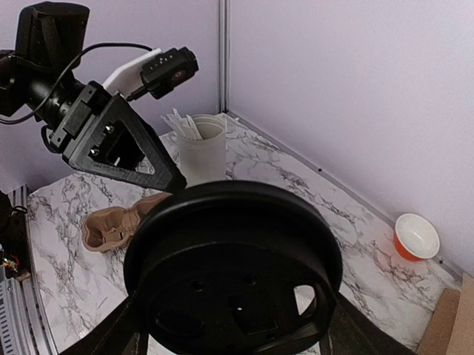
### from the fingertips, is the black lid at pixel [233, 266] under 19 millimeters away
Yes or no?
no

